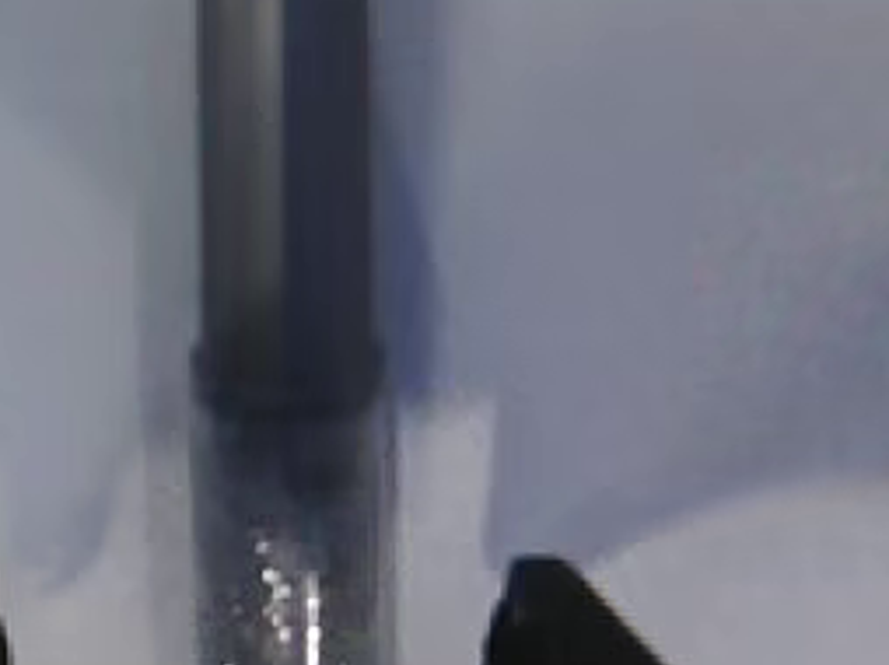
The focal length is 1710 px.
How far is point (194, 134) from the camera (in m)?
0.126
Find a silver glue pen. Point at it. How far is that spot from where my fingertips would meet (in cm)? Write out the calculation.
Where the fingertips would meet: at (236, 612), depth ≈ 12.1 cm
Silver glue pen: at (295, 432), depth ≈ 12.0 cm
Forward = object depth - fingertip depth = 12.0 - 12.1 = -0.1 cm
Right of the fingertips ≈ 0.4 cm
Down from the fingertips ≈ -1.3 cm
Distance = sqrt(forward^2 + right^2 + down^2) = sqrt((-0.1)^2 + 0.4^2 + (-1.3)^2) = 1.4 cm
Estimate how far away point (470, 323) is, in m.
0.129
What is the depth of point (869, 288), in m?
0.126
